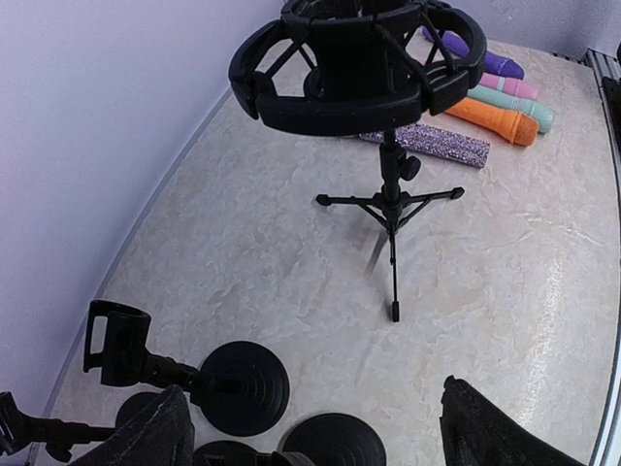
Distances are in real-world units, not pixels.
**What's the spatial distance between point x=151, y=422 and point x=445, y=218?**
404 millimeters

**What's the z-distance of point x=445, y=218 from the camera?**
410 millimeters

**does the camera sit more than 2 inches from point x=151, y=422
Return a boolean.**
true

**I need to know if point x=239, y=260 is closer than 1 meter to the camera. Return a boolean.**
true

